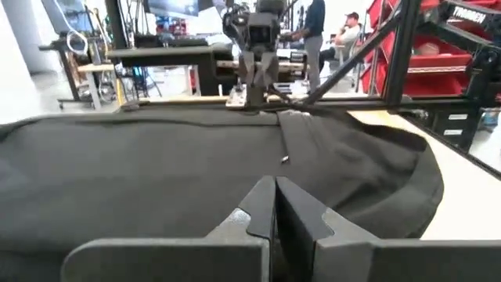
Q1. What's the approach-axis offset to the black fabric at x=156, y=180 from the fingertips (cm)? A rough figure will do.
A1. 7 cm.

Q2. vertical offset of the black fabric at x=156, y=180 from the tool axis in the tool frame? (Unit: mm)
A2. Down: 32 mm.

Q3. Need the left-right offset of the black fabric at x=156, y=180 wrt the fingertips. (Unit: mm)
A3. Left: 80 mm.

